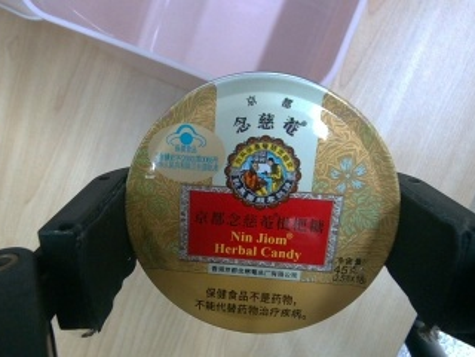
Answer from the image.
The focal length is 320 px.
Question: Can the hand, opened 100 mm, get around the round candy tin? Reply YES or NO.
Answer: YES

